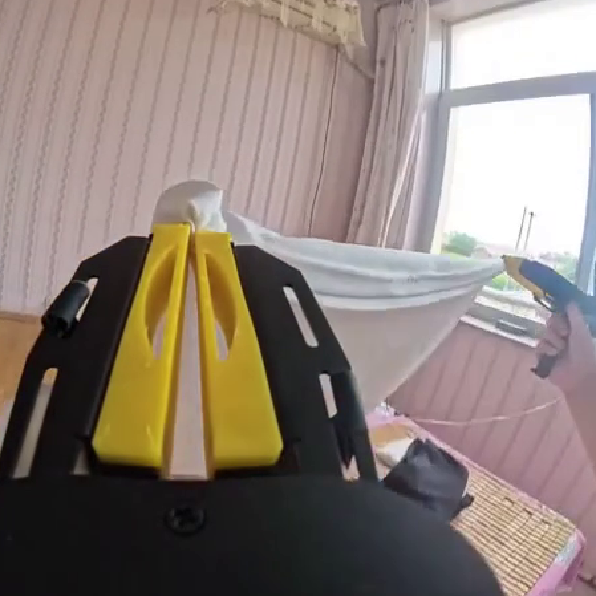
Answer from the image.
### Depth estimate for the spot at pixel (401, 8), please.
83.5 inches

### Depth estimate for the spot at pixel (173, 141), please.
70.7 inches

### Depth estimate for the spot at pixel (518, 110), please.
78.8 inches

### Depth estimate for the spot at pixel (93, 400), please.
2.5 inches

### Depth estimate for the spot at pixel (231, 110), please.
75.7 inches

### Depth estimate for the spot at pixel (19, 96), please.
49.9 inches

